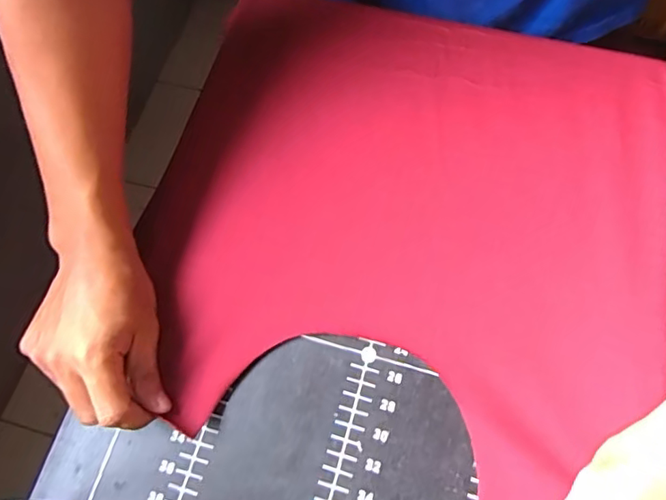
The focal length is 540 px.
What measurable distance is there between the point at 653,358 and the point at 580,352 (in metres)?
0.048

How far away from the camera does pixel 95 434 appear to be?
1.347 ft

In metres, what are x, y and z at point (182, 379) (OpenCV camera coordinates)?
(-0.106, 0.090, 0.403)

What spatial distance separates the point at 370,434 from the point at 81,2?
1.148ft

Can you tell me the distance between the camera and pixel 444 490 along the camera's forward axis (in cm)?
38.0

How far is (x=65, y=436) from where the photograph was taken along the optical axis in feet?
1.360

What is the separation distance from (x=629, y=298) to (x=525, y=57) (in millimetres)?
226

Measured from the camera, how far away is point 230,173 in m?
0.450

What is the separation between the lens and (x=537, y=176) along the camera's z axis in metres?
0.432

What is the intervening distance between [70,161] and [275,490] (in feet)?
0.865

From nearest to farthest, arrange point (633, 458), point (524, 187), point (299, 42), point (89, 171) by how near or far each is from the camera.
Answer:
point (633, 458) < point (89, 171) < point (524, 187) < point (299, 42)

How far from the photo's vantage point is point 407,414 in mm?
394

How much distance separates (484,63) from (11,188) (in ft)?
4.265

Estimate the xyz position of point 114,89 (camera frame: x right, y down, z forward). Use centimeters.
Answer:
(-15.5, -11.6, 38.6)

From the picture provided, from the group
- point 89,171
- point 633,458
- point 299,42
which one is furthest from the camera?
point 299,42

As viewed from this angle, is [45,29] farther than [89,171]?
No

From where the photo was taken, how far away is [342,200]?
44.8cm

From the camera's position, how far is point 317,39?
48.1 cm

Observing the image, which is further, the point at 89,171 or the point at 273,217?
the point at 273,217

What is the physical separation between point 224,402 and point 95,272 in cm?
12.9

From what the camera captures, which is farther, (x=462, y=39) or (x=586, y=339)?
(x=462, y=39)

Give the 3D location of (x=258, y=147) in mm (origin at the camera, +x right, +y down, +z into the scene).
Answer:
(-63, -88, 454)

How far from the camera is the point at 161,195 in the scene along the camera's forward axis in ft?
1.501
